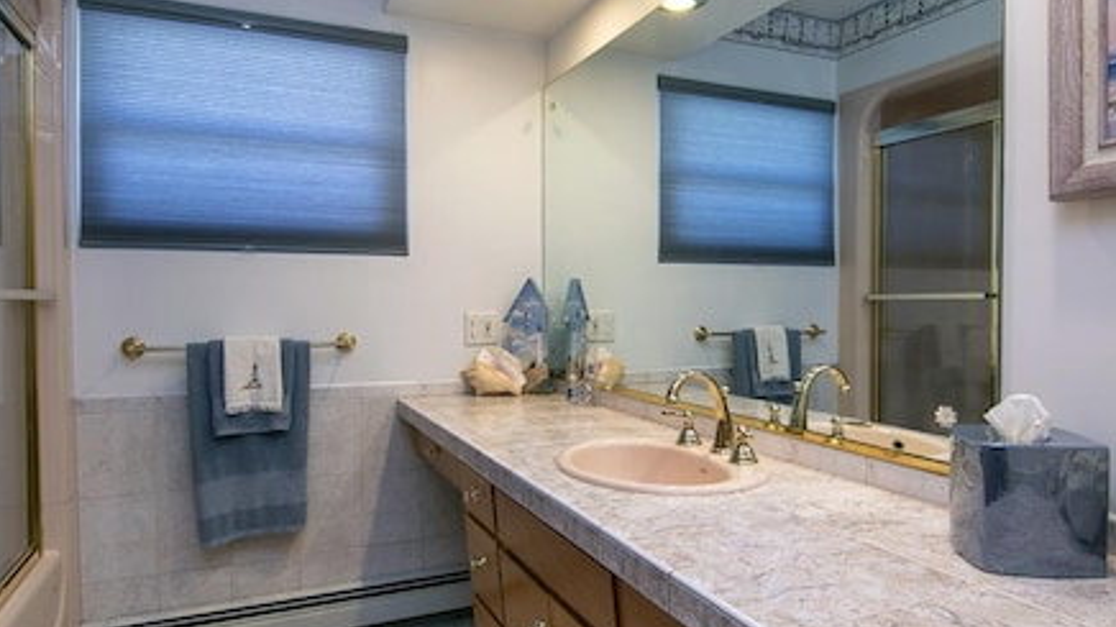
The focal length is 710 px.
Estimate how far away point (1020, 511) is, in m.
0.856
